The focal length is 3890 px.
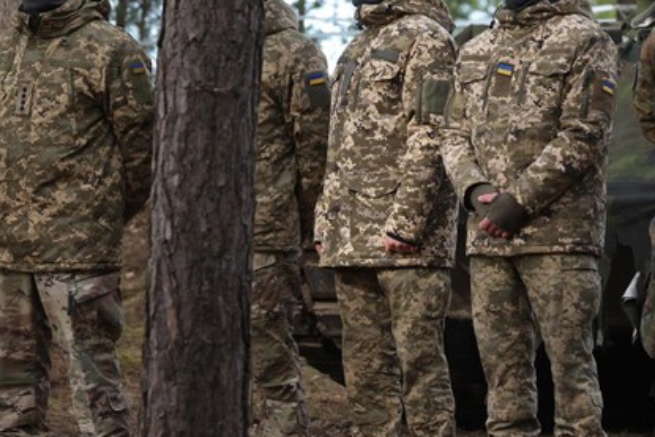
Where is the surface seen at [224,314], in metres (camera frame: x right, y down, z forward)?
(-0.24, 0.23, 9.24)

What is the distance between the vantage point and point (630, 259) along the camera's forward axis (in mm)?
15017

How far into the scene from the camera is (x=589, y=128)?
1170 cm

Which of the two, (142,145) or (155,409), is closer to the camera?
(155,409)

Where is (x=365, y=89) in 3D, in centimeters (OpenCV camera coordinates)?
(12, -41, 1219)

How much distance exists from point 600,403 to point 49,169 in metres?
1.96

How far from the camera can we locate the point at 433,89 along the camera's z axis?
1205 cm

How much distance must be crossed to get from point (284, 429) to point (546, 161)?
1.65 m

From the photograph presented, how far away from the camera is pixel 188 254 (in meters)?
9.22

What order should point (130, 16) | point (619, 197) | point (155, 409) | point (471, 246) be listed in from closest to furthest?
point (155, 409) → point (471, 246) → point (619, 197) → point (130, 16)

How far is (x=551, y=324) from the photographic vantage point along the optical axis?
38.6 feet

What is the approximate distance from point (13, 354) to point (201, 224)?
142 inches

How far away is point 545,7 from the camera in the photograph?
1201cm

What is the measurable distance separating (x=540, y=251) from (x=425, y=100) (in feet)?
2.16

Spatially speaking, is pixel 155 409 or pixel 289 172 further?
pixel 289 172

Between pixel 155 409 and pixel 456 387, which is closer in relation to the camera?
pixel 155 409

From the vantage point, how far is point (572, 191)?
1180cm

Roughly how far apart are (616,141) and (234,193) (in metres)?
6.62

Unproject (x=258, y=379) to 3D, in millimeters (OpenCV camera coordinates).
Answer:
(-226, 525, 12710)

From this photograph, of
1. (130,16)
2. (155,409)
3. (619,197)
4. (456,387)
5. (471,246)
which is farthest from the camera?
(130,16)

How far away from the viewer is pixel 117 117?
12.7 meters

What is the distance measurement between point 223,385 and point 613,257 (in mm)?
5930

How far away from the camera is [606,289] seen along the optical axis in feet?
50.1
